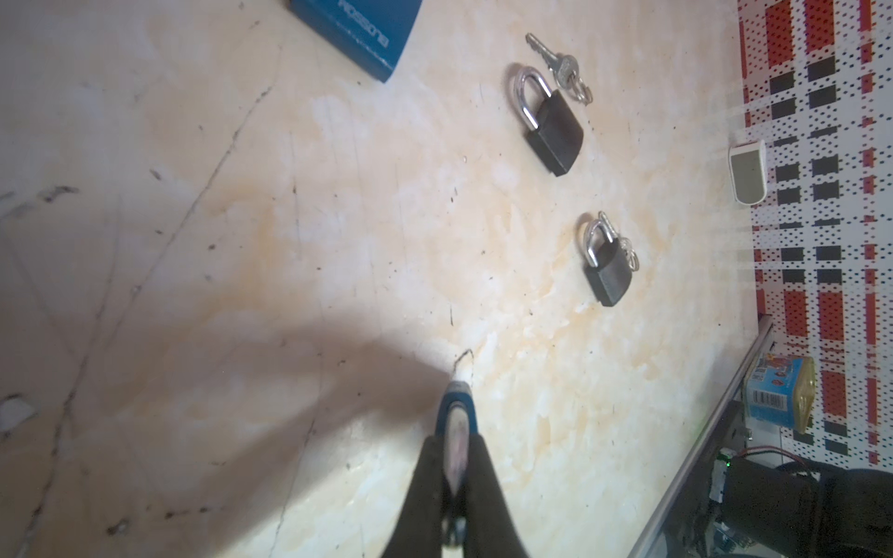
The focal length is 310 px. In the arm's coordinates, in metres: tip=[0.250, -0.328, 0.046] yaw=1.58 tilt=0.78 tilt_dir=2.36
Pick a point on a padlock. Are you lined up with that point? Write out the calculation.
Padlock: at (556, 132)
Where the gripper would land if lowered straight down: (396, 417)
Error right in the image ≈ 0.082 m
Error up in the image ≈ 0.124 m
Image right, in the arm's axes = (cos(yaw), sin(yaw)) = (cos(1.58), sin(1.58)) = (-0.009, 1.000)
Image up, in the arm's axes = (-sin(yaw), cos(yaw)) = (-1.000, -0.009)
Move = error right × image right + error up × image up = 0.082 × (-0.009, 1.000) + 0.124 × (-1.000, -0.009) = (-0.125, 0.081) m
Target = tip + move = (0.250, -0.328) + (-0.125, 0.081) = (0.125, -0.247) m
Distance to move = √((-0.125)² + 0.081²) = 0.149 m
Lined up (within 0.02 m)? 0.149 ≥ 0.02, so no
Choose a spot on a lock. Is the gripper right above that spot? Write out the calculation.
Lock: at (612, 260)
Where the gripper would land if lowered straight down: (396, 417)
Error right in the image ≈ 0.137 m
Error up in the image ≈ 0.065 m
Image right, in the arm's axes = (cos(yaw), sin(yaw)) = (cos(1.58), sin(1.58)) = (-0.009, 1.000)
Image up, in the arm's axes = (-sin(yaw), cos(yaw)) = (-1.000, -0.009)
Move = error right × image right + error up × image up = 0.137 × (-0.009, 1.000) + 0.065 × (-1.000, -0.009) = (-0.066, 0.136) m
Target = tip + move = (0.250, -0.328) + (-0.066, 0.136) = (0.184, -0.192) m
Distance to move = √((-0.066)² + 0.136²) = 0.151 m
Lined up (within 0.02 m)? 0.151 ≥ 0.02, so no
